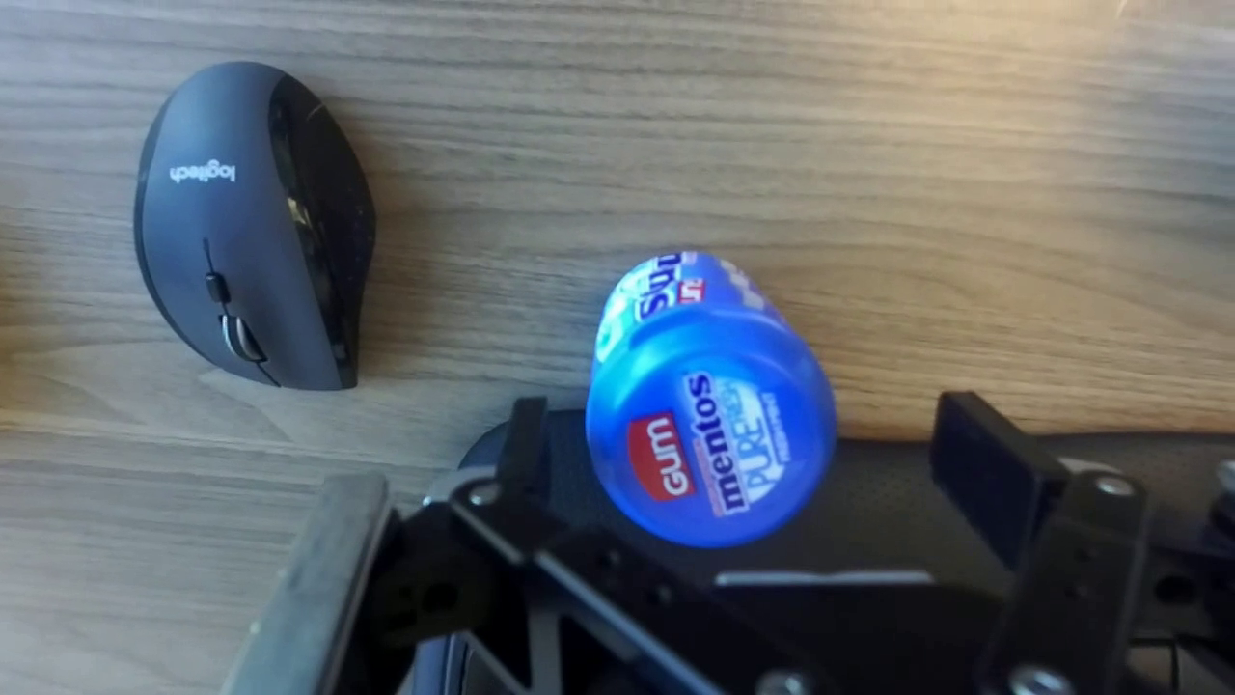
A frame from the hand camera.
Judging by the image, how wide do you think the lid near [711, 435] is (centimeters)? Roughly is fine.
5cm
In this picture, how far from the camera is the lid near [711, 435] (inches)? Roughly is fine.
6in
